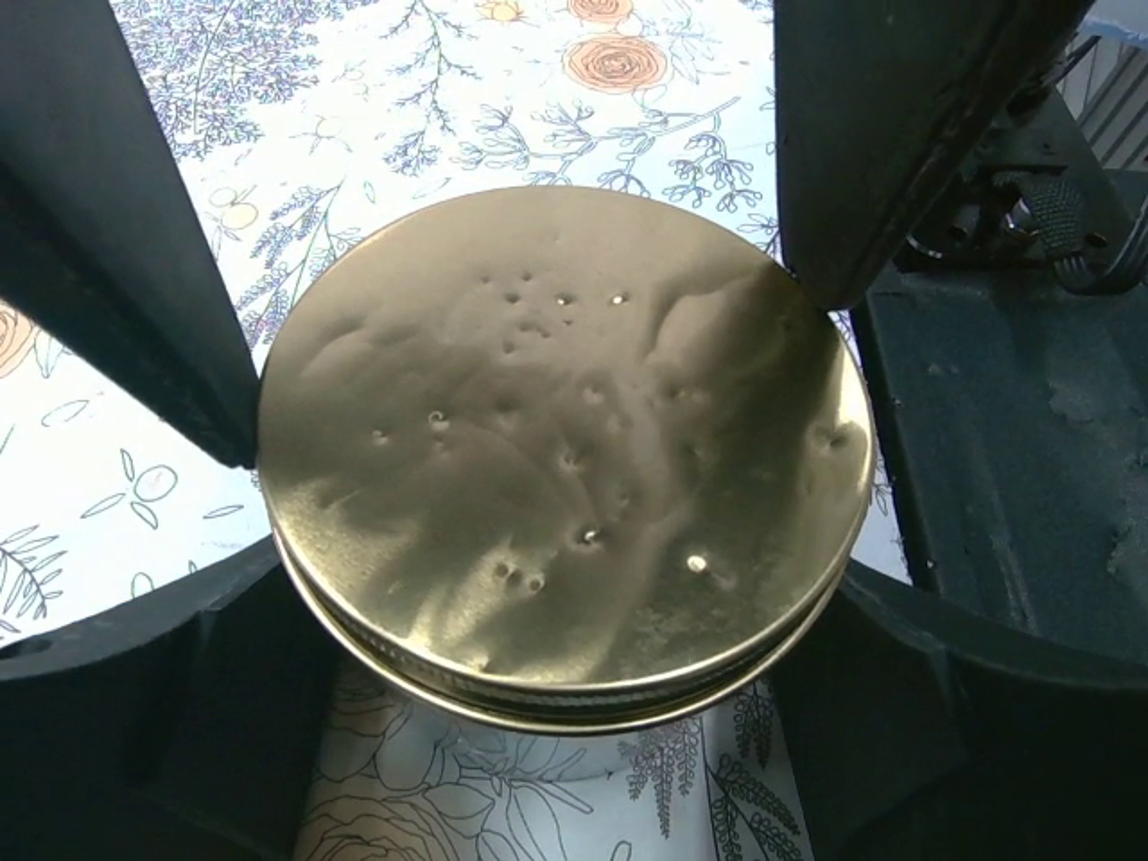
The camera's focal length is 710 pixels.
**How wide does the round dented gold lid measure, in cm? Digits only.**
7.8

